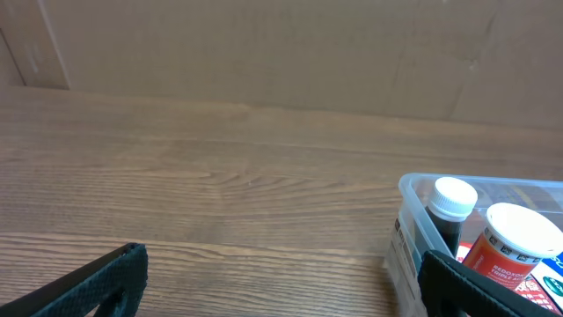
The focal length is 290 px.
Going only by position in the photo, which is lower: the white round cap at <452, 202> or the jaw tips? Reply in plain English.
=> In the photo, the jaw tips appear lower than the white round cap at <452, 202>.
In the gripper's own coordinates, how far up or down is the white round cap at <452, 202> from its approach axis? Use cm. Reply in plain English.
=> It's 4.5 cm down.
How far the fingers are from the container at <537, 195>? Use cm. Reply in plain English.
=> It's 29.2 cm.
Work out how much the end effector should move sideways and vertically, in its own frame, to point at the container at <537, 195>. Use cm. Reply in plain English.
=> Move the gripper 23.8 cm to the right and 7.4 cm down.
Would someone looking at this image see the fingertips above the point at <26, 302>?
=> Yes.
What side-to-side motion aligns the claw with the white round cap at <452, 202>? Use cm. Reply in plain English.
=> About 12.2 cm to the right.
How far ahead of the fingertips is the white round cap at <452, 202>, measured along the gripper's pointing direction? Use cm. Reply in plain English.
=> About 9.8 cm along the axis.
